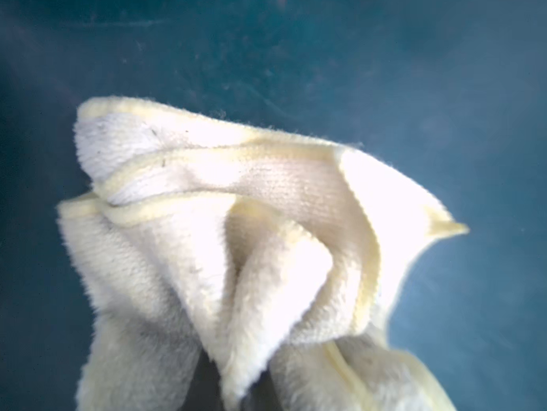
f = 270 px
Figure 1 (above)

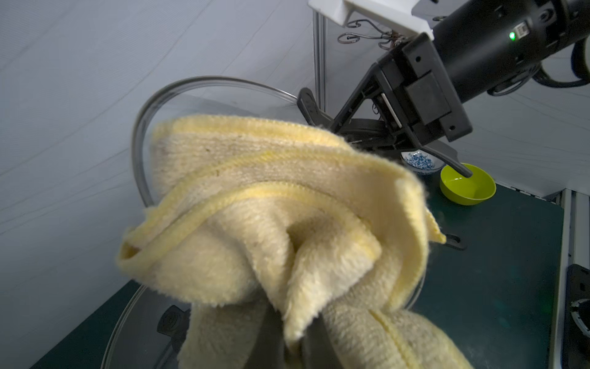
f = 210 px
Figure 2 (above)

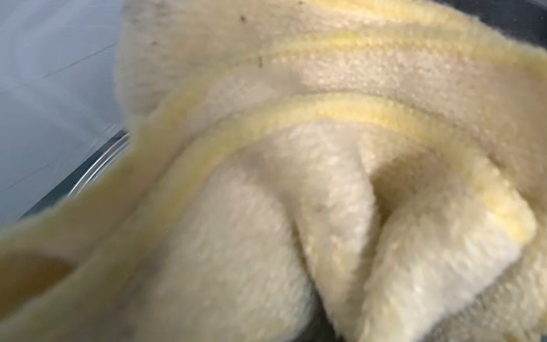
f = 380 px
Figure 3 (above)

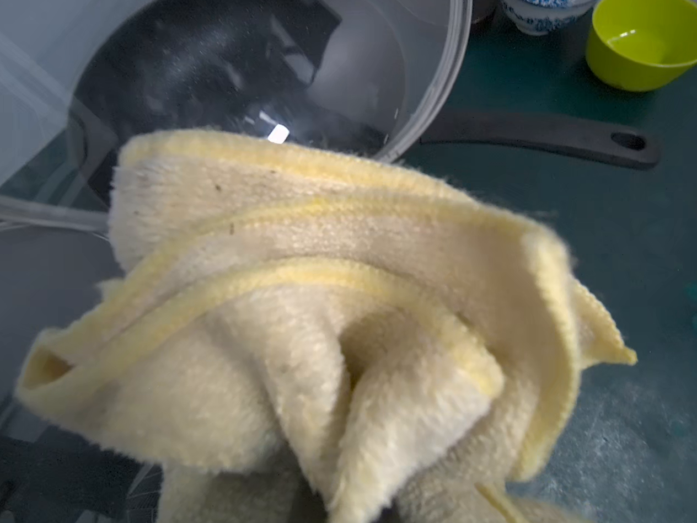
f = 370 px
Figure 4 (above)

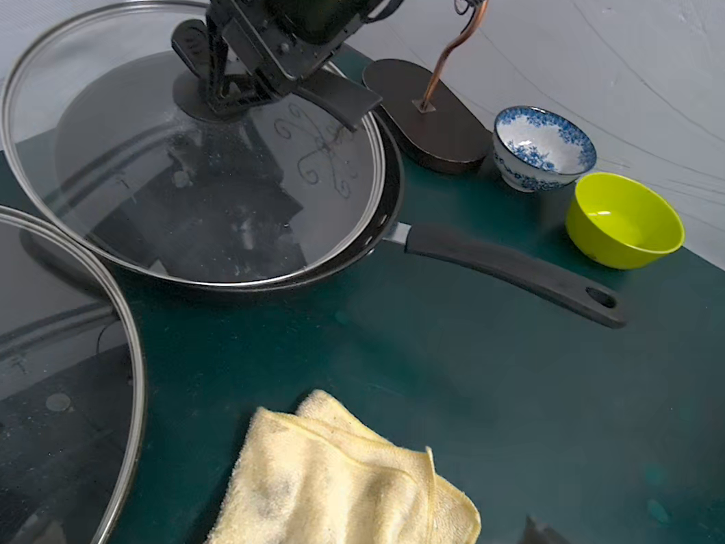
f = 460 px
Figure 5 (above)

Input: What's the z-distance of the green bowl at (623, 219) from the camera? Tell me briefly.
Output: Around 56 centimetres.
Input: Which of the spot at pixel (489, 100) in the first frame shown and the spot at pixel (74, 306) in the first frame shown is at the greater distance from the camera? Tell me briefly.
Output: The spot at pixel (489, 100) in the first frame shown, it's more distant.
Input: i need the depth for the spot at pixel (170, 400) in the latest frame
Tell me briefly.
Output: Its depth is about 33 centimetres.
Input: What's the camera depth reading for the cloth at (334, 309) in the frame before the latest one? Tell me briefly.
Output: Close to 7 centimetres.
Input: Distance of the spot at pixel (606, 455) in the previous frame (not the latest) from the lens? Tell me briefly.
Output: Looks like 27 centimetres.
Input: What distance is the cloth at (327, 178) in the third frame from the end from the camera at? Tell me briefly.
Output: 7 centimetres.
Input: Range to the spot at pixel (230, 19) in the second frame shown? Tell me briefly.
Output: It's 46 centimetres away.
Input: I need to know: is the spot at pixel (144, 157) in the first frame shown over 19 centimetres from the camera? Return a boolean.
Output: False
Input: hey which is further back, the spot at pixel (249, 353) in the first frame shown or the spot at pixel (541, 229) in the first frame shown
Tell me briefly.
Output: Looks like the spot at pixel (541, 229) in the first frame shown.
